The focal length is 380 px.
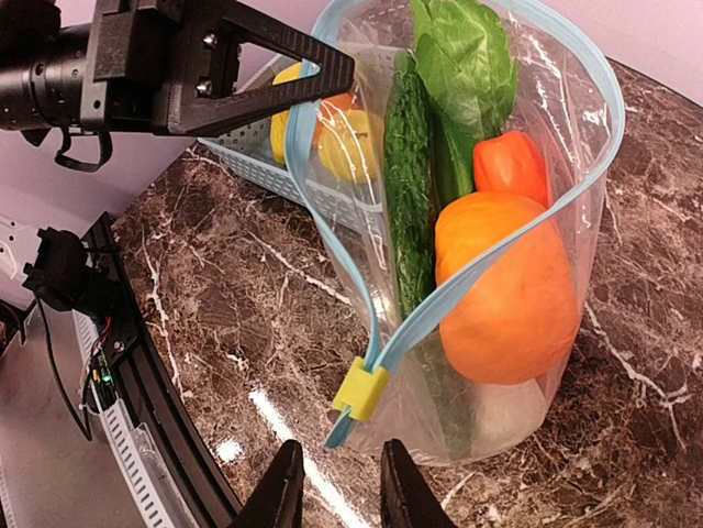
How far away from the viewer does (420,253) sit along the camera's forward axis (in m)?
0.171

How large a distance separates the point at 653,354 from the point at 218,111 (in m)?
0.356

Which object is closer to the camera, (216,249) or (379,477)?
(379,477)

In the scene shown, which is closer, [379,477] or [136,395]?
[379,477]

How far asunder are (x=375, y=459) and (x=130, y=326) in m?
0.343

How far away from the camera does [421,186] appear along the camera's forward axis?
17.7 centimetres

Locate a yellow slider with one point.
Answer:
(360,389)

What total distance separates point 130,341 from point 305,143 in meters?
0.381

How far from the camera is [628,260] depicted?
27.7 centimetres

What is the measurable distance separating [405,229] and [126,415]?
402 mm

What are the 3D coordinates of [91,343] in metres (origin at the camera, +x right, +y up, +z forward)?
(-0.358, -0.113, 0.451)

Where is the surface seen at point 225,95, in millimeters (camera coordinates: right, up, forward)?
(-52, 76, 151)

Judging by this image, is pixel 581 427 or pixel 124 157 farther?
pixel 124 157

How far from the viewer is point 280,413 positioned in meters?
0.326

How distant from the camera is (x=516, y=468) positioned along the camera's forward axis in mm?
241

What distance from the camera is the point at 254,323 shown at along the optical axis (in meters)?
0.379

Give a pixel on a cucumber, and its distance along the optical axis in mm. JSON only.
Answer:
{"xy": [409, 187], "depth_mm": 176}

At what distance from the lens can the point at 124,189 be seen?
600 millimetres

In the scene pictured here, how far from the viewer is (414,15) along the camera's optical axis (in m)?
0.164
